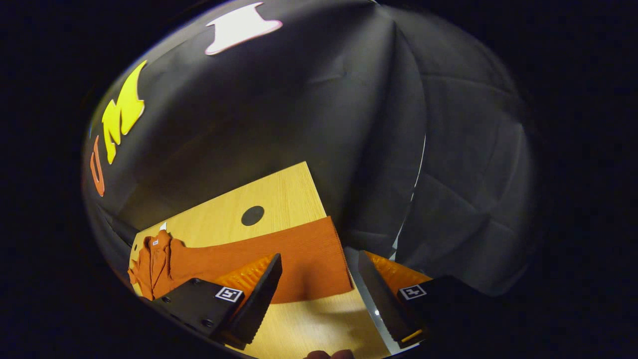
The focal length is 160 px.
Operator: Need the closer of the sleeve at pixel (x=306, y=256) and pixel (x=326, y=69) to the camera.
1) pixel (x=326, y=69)
2) the sleeve at pixel (x=306, y=256)
Robot: 2
Operator: Is pixel (x=371, y=179) or is pixel (x=203, y=138) the farther one from the camera?
1) pixel (x=371, y=179)
2) pixel (x=203, y=138)
Robot: 1
Operator: How long would a straight line from pixel (x=358, y=208) to the sleeve at pixel (x=306, y=256) be?
1) 43 centimetres
2) 17 centimetres
3) 27 centimetres
Robot: 1
Operator: What distance is there between pixel (x=346, y=232) and pixel (x=203, y=138)?
1) 143 centimetres
2) 33 centimetres
3) 69 centimetres
Robot: 3
Operator: Along the viewing direction, how far away is pixel (x=323, y=81)?
1) 31 centimetres
2) 63 centimetres
3) 129 centimetres
Robot: 1
Operator: what is distance of pixel (x=358, y=208) to the camera
1) 83 centimetres
2) 41 centimetres
3) 58 centimetres
Robot: 3
Operator: camera to pixel (x=346, y=232) distance pls
1) 41 centimetres
2) 70 centimetres
Robot: 2
Operator: camera to pixel (x=211, y=257) distance pls
1) 44 centimetres
2) 11 centimetres
3) 91 centimetres
4) 22 centimetres
Robot: 4
